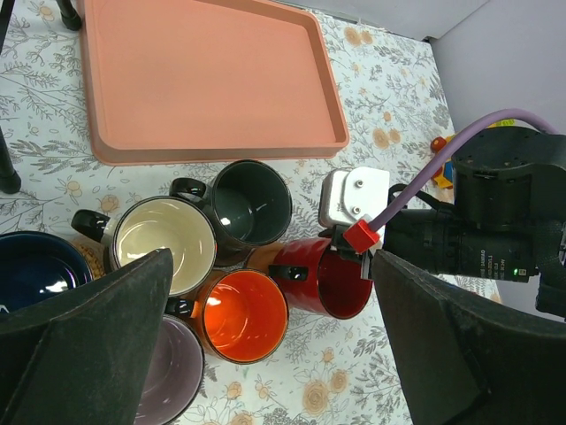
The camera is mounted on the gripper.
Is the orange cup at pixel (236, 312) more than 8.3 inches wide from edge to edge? no
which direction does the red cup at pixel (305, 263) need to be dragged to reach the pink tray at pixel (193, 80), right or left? left
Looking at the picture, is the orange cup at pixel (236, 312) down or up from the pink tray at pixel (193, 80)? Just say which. down
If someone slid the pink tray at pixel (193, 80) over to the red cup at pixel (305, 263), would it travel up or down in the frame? down
